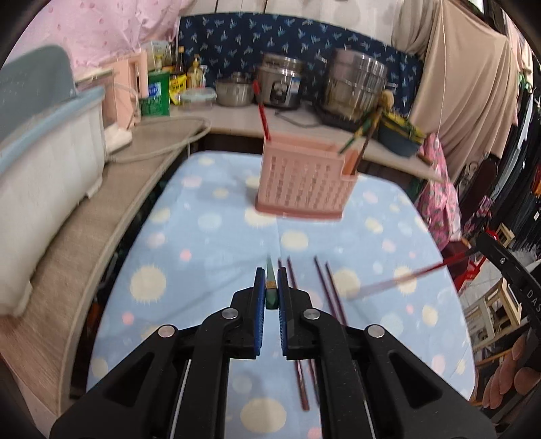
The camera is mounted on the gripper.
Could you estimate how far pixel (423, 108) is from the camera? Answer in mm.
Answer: 853 mm.
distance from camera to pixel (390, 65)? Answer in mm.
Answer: 816 mm.
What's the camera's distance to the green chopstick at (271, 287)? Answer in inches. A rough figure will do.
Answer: 5 in.
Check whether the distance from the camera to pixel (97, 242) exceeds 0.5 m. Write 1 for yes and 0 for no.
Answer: 0
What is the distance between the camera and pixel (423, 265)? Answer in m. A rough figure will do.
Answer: 0.37 m.
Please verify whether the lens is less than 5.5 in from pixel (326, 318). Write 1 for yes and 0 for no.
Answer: 1
